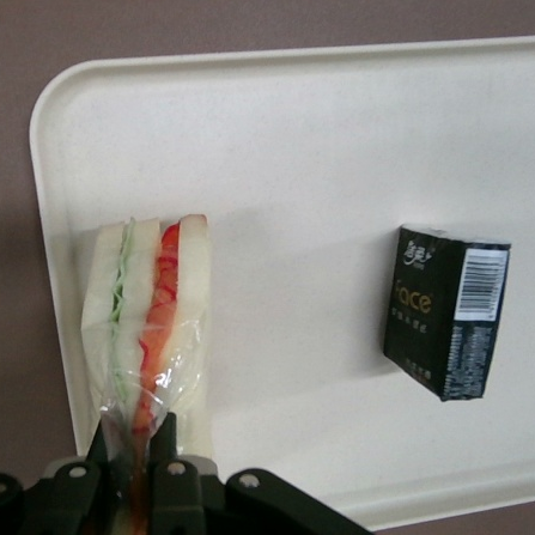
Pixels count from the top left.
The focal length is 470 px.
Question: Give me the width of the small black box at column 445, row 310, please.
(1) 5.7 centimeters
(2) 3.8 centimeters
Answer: (1) 5.7 centimeters

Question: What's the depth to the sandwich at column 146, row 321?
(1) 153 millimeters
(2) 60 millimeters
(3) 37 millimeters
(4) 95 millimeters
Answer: (1) 153 millimeters

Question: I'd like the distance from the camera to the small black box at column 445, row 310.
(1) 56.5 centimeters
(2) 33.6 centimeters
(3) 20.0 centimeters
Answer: (3) 20.0 centimeters

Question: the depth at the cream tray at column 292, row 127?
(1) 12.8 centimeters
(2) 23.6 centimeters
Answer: (2) 23.6 centimeters

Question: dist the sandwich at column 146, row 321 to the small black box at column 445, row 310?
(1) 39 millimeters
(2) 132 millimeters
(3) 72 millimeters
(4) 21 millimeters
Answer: (2) 132 millimeters

